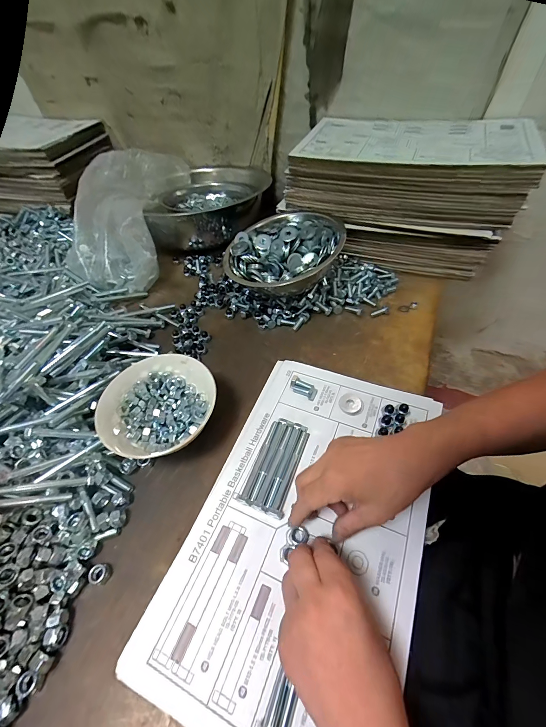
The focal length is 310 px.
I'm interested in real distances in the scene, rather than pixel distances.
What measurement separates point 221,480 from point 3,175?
3.555 ft

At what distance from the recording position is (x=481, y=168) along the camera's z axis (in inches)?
17.67

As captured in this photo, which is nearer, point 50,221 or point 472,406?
point 472,406

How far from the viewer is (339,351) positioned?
19.91 inches

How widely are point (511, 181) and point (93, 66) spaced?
978 mm

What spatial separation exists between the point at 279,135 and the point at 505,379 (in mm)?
1037

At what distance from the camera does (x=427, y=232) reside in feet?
1.794

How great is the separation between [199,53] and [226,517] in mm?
883

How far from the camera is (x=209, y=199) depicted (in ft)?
2.650

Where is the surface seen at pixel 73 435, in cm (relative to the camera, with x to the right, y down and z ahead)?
(-24.7, 9.0, 38.2)

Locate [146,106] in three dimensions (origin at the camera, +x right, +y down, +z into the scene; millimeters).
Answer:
(-316, -646, 772)

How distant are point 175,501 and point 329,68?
781 millimetres

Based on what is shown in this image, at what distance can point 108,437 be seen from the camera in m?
0.359

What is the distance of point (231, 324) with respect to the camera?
56.4 cm

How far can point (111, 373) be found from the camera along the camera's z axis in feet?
1.384

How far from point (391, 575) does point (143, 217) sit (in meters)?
0.669

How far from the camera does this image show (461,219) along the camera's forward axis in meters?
0.517

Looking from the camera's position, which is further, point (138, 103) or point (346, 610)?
point (138, 103)

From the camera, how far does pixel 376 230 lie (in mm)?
574

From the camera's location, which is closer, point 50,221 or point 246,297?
point 246,297

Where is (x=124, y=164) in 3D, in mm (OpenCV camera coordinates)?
(-345, -464, 716)

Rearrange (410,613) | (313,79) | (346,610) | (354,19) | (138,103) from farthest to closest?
(138,103)
(313,79)
(354,19)
(410,613)
(346,610)

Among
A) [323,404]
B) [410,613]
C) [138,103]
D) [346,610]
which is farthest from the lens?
[138,103]
